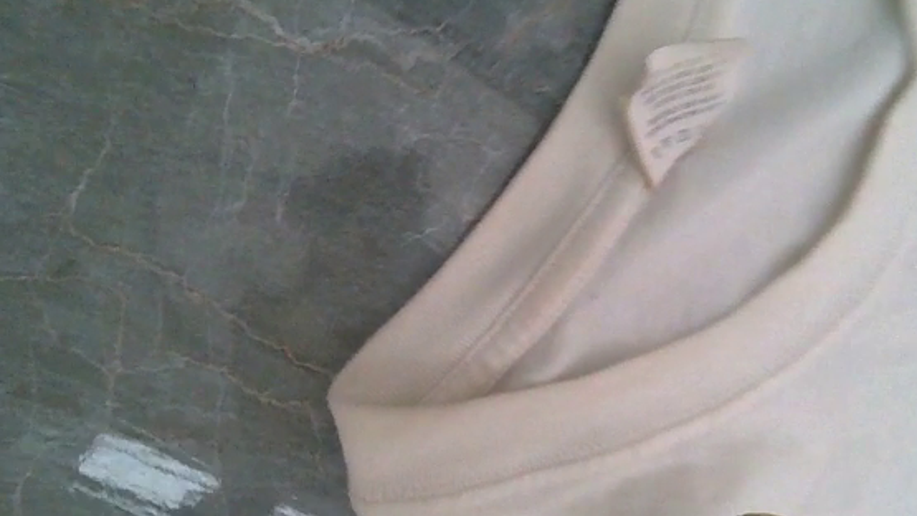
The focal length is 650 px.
Question: Quick question, how long is the white label, in cm?
Answer: 3.4cm

Question: What depth would a depth sensor at the camera report for the white label, in cm?
Answer: 15.4cm

